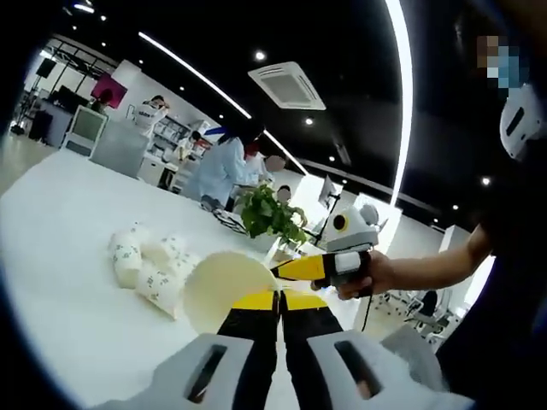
Next: the potted plant near (269,215) or the single paper cup near (218,286), which is closer to the camera?
[1] the potted plant
[2] the single paper cup
[2]

Guess how far the spot at pixel (174,338) is from the lens.
[1] 32.5 centimetres
[2] 18.2 centimetres
[2]

Straight-line distance, the potted plant near (269,215) to the spot at pixel (378,332)?
[1] 256.2 centimetres
[2] 128.9 centimetres
[1]

quick check: the spot at pixel (194,141) or the spot at pixel (378,332) closer to cam?
[1] the spot at pixel (378,332)
[2] the spot at pixel (194,141)
[1]

If I drew a straight line from the spot at pixel (124,180) to the single paper cup near (218,286), how long would it be?
[1] 47.9 centimetres
[2] 93.8 centimetres
[2]

Is the gap between the camera and the spot at pixel (124,180) smaller than 160 centimetres?
[1] Yes
[2] No
[1]

